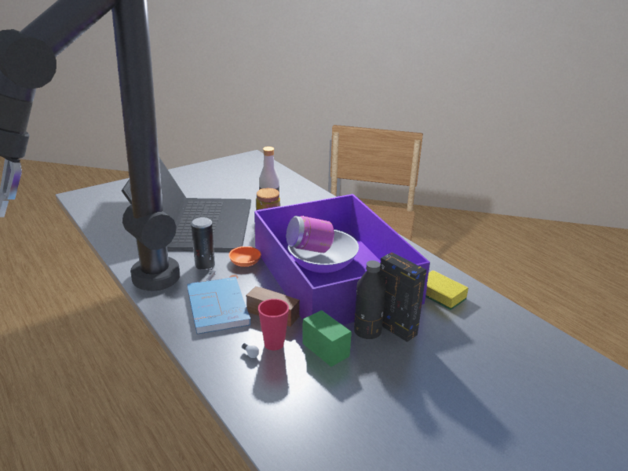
the point at (344, 309) distance from lens (m)	1.31
farther item, the bulb at (251, 350) vs the bowl at (245, 256)	bowl
closer to camera (the bottle at (370, 302) vs the point at (403, 254))	bottle at (370, 302)
